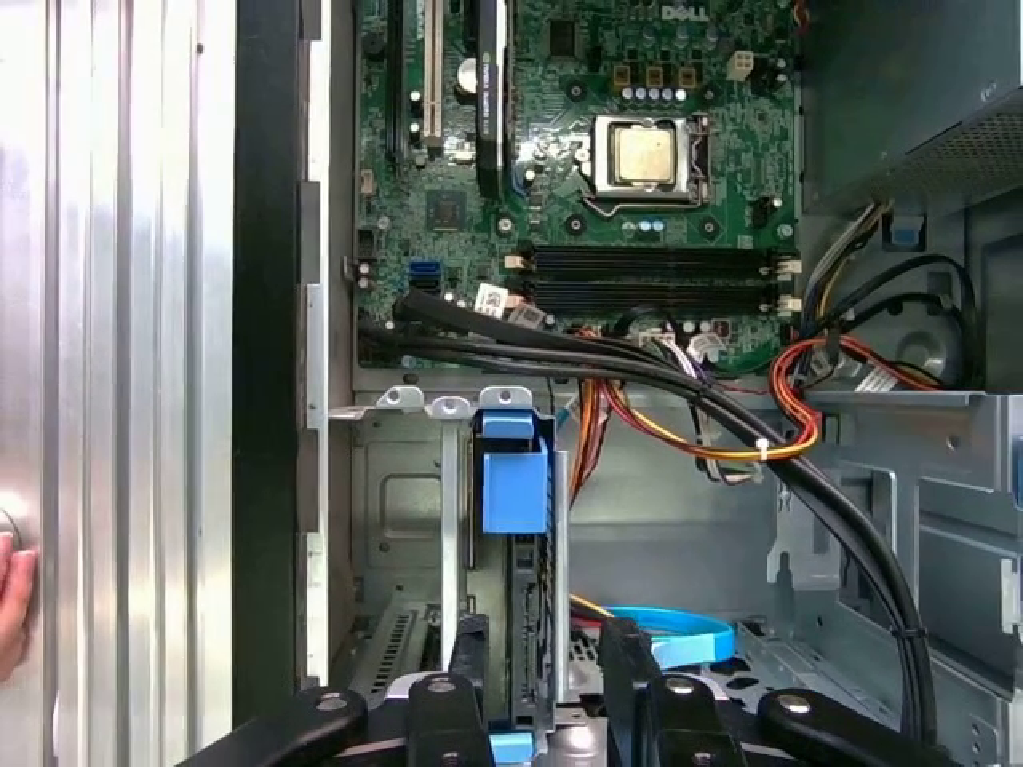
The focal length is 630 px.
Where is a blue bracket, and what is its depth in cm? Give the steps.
Pixel: (517, 478)
Opposite edges: (514, 411), (514, 532)
Span in pixels = 532 - 411 = 121 px
Real span: about 3.9 cm
Depth = focal length * real span / span in pixels = 630 * 3.9 / 121 = 20.3 cm
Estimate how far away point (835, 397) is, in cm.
30.5
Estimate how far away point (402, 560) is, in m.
0.355
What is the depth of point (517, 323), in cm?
27.7
